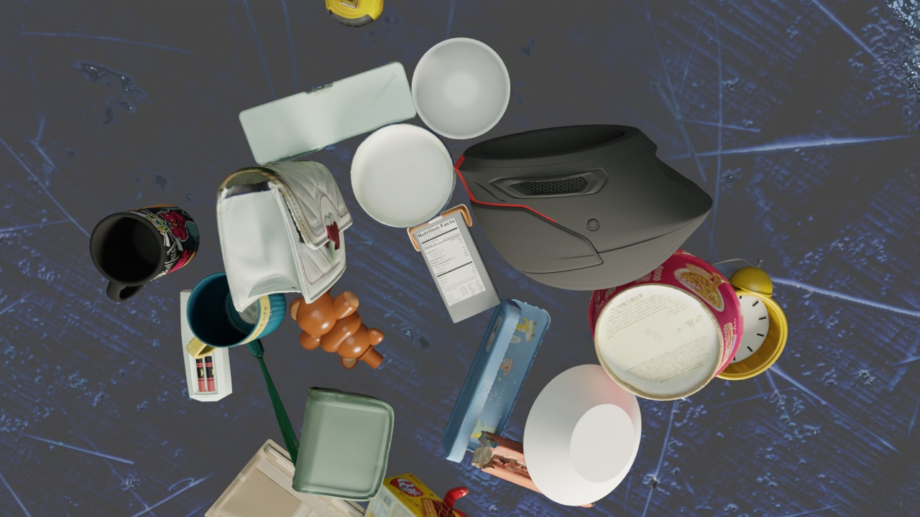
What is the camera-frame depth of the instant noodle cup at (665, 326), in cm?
75.5
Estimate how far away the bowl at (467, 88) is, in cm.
75.7
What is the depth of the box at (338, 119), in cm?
76.2
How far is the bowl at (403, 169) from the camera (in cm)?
76.4
